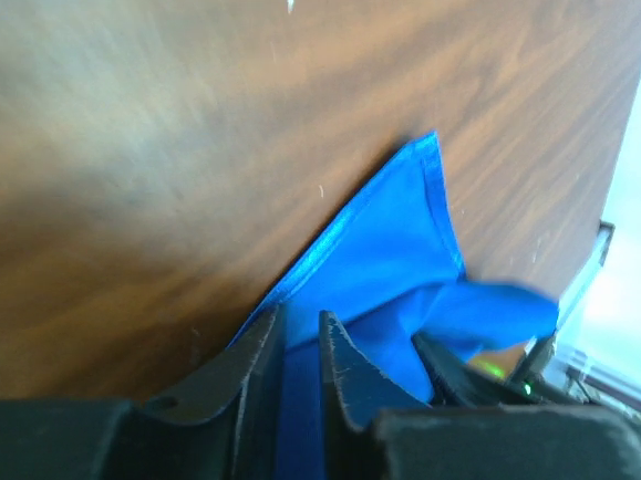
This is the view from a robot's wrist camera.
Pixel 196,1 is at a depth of 99 mm.
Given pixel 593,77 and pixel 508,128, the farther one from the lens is pixel 593,77.
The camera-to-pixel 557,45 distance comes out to 257 mm.
